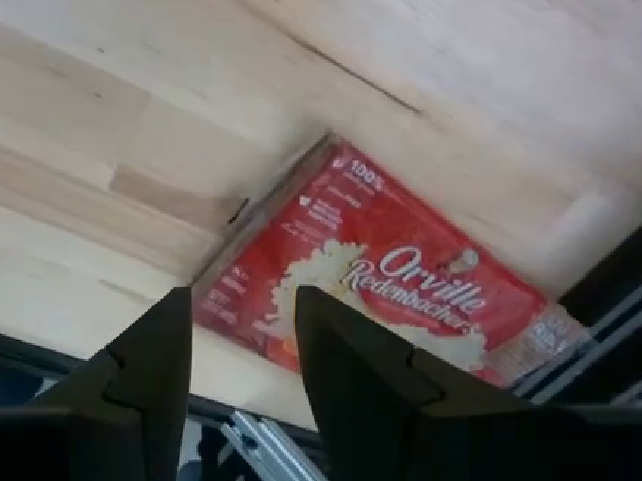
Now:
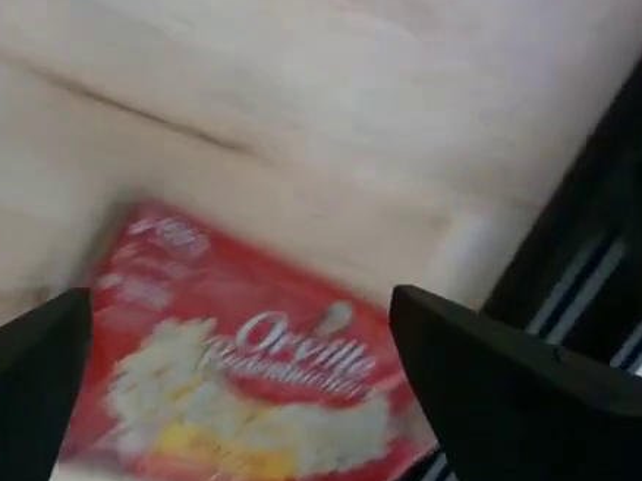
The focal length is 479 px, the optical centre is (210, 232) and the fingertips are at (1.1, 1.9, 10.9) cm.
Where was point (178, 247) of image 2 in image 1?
[361, 184]
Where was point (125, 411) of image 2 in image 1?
[279, 305]
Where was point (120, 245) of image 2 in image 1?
[321, 174]
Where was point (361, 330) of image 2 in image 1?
[480, 276]
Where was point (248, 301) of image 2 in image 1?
[398, 235]
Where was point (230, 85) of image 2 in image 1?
[429, 59]
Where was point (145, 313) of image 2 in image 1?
[322, 230]
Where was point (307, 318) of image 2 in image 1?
[438, 258]
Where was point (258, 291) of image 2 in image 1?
[408, 229]
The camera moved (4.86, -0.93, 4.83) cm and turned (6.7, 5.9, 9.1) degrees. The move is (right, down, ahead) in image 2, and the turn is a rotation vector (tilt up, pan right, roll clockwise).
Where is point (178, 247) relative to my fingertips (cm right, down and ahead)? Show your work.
In image 1: (361, 184)
Lens distortion: small
Corrected for the turn = (361, 184) rotated by (-6.7, -5.9, -9.1) degrees = (303, 222)
Shift in x = 303 - 178 = 125 px
Pixels from centre = 303 - 210 = 93 px
Depth = (focal length * move right - pixels from centre * move ahead) / shift = (479 * 4.86 - 93 * 4.83) / 125 = (2327.94 - 449.19) / 125 = 1878.75 / 125 = 15.0 cm
Right of the camera = (x - centre x) * depth / focal length = (178 - 210) * 15.0 / 479 = -1.0 cm
Down from the camera = (y - centre y) * depth / focal length = (247 - 232) * 15.0 / 479 = 0.5 cm
From the fingertips = (right, down, depth) - fingertips = (-1.0, 0.5, 15.0) - (1.1, 1.9, 10.9) = (-2.1, -1.4, 4.1) cm
Between the fingers? no
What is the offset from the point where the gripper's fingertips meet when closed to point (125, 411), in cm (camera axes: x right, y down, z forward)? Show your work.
In image 1: (279, 305)
Lens distortion: small
Corrected for the turn = (279, 305) rotated by (-6.7, -5.9, -9.1) degrees = (246, 354)
Shift in x = 246 - 125 = 121 px
Pixels from centre = 246 - 210 = 36 px
Depth = (focal length * move right - pixels from centre * move ahead) / shift = (479 * 4.86 - 36 * 4.83) / 121 = (2327.94 - 173.88) / 121 = 2154.06 / 121 = 17.8 cm
Right of the camera = (x - centre x) * depth / focal length = (125 - 210) * 17.8 / 479 = -3.2 cm
Down from the camera = (y - centre y) * depth / focal length = (411 - 232) * 17.8 / 479 = 6.7 cm
From the fingertips = (right, down, depth) - fingertips = (-3.2, 6.7, 17.8) - (1.1, 1.9, 10.9) = (-4.3, 4.8, 6.9) cm
Between the fingers? no
